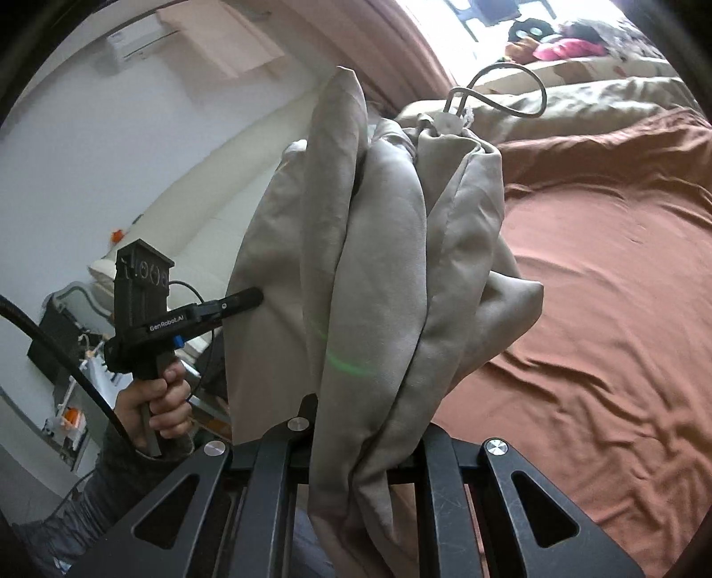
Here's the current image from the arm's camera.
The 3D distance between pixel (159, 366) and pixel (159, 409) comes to 3.4 cm.
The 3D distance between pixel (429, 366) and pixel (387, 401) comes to 1.6 cm.
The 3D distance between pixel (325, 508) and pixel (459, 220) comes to 10.6 cm.
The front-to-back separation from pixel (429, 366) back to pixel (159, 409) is 7.9 cm.
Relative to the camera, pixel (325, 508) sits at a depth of 7.3 cm.
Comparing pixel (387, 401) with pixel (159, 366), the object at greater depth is pixel (159, 366).
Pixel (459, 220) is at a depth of 8.5 cm.
